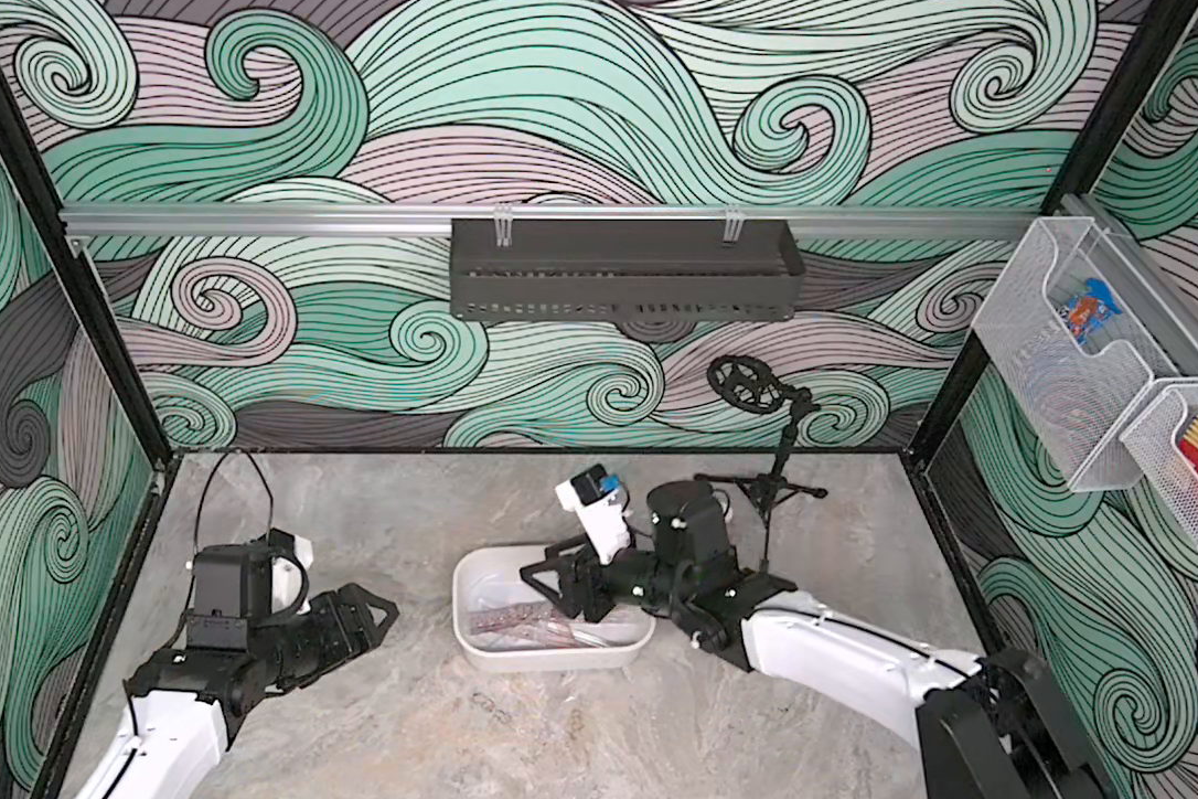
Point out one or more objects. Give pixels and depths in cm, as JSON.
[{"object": "blue packet in bin", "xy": [1084, 317], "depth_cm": 85.7}, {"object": "black tripod microphone stand", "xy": [753, 385], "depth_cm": 98.4}]
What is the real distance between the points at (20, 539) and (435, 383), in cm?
56.6
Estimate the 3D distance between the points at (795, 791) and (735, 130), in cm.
74.9
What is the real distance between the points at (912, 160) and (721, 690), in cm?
66.3
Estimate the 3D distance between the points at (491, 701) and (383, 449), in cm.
47.2
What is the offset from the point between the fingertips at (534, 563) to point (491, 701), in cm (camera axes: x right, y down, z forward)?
-4.8, 17.2, 9.6
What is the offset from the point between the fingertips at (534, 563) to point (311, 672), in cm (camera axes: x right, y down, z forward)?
-21.4, 9.6, -11.9
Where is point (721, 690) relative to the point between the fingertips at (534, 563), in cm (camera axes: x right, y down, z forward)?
23.3, 16.1, 10.8
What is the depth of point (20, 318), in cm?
93.2
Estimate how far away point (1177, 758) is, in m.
0.813
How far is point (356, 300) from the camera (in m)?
1.088
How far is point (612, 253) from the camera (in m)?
0.966
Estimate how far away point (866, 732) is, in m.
0.938
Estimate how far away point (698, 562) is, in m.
0.705
